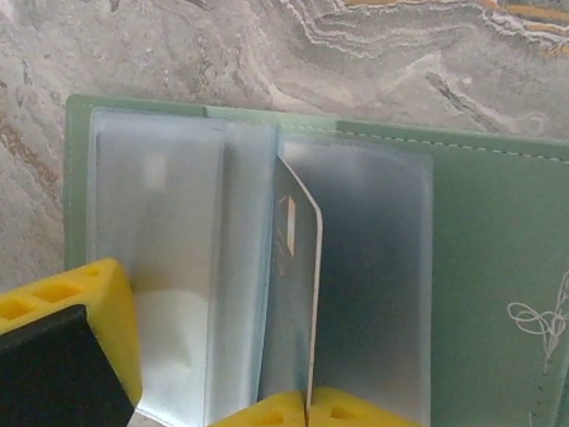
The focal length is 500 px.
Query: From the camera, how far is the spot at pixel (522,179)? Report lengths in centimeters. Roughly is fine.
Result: 10
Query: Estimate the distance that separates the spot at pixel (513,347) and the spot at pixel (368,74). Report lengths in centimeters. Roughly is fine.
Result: 7
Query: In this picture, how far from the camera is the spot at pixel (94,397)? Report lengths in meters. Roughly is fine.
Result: 0.12
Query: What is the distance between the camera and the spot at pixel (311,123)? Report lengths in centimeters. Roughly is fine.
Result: 13
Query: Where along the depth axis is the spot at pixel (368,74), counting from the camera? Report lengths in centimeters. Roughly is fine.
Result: 12
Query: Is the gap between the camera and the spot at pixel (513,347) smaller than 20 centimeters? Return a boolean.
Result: true
